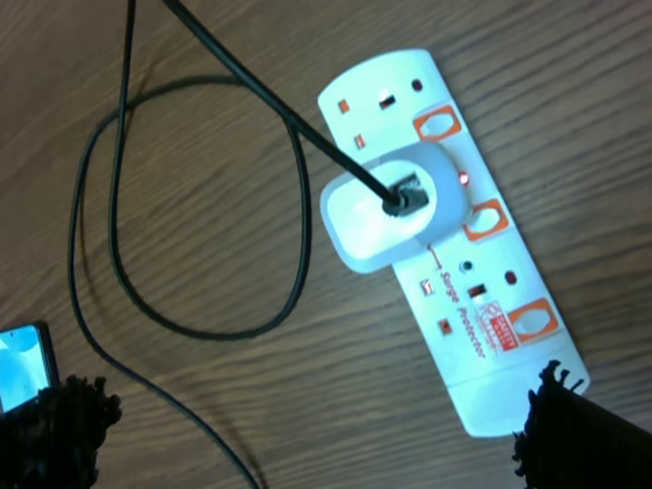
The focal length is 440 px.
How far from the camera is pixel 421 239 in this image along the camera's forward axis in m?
0.20

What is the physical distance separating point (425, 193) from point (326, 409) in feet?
0.54

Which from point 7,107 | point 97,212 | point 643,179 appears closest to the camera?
point 643,179

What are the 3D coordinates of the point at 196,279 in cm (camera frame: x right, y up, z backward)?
(-9.4, -2.5, -32.0)

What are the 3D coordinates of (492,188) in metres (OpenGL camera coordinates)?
(0.084, 0.028, -0.223)

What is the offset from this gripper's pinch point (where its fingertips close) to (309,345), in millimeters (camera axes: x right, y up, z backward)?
(-9, -32, -193)

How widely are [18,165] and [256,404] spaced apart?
0.996 ft

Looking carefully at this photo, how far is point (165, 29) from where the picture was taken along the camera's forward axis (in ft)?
1.05

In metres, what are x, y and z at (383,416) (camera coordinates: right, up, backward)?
(0.036, -0.106, -0.272)

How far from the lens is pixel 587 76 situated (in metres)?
0.22

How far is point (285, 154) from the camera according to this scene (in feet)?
0.94

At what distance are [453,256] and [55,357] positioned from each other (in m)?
0.35

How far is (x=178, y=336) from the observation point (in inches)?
12.91

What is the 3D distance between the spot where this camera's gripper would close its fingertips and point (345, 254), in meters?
0.13

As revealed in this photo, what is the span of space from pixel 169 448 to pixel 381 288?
21.3cm

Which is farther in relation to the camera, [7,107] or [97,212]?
[7,107]

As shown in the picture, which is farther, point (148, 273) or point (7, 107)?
point (7, 107)

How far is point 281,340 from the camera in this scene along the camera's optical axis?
29.5cm

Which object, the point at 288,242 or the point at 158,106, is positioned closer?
the point at 288,242

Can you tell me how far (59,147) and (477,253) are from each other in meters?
0.35

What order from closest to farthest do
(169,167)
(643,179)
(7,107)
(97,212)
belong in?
(643,179)
(169,167)
(97,212)
(7,107)

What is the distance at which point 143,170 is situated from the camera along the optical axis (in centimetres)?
33.3

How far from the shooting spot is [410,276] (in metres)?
0.23

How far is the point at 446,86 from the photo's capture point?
0.767 ft

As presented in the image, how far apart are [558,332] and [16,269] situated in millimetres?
435

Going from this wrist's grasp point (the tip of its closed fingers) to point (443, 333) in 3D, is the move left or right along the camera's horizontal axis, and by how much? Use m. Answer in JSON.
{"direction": "right", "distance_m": 0.063}

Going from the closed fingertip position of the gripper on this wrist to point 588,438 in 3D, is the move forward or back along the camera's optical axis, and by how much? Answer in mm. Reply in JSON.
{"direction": "back", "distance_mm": 19}
